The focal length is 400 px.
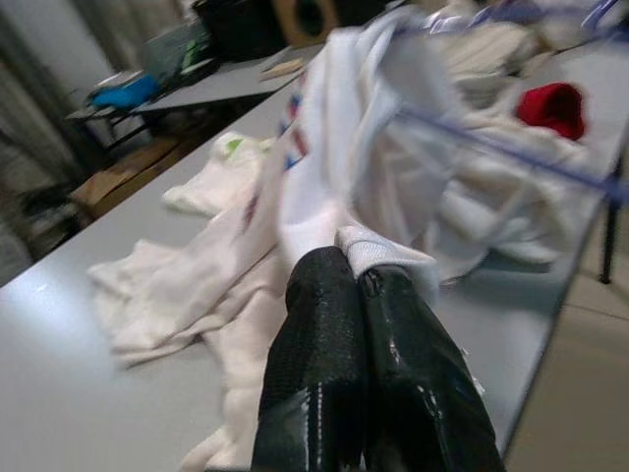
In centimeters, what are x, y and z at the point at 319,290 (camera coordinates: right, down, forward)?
(0.0, 1.0, 7.2)

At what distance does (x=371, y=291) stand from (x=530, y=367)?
0.23 meters

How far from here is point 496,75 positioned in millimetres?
398

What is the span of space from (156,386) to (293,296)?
0.32 metres

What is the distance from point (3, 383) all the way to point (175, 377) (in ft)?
0.80

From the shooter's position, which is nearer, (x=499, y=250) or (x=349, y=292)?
(x=349, y=292)

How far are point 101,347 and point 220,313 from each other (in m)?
0.15

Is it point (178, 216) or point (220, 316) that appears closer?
point (220, 316)

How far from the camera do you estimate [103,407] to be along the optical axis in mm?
350

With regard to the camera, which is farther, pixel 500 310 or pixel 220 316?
pixel 220 316

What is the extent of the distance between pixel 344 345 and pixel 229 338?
300mm

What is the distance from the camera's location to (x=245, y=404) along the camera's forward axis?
28.6 centimetres

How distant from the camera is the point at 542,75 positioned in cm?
54.8

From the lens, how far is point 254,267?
37.0 cm

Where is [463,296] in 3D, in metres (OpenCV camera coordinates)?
(0.109, 0.044, 0.300)

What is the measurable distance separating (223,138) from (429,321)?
2.360 ft

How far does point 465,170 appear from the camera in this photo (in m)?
0.30

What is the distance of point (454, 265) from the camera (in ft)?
1.02

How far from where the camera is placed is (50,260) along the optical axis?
2.183 ft

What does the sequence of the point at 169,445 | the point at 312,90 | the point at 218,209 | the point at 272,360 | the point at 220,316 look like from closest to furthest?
the point at 272,360 → the point at 312,90 → the point at 169,445 → the point at 220,316 → the point at 218,209

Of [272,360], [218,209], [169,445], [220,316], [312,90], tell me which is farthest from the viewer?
[218,209]

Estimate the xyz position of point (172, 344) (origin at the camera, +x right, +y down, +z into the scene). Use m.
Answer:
(-0.136, 0.100, 0.371)

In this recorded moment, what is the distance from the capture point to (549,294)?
279mm
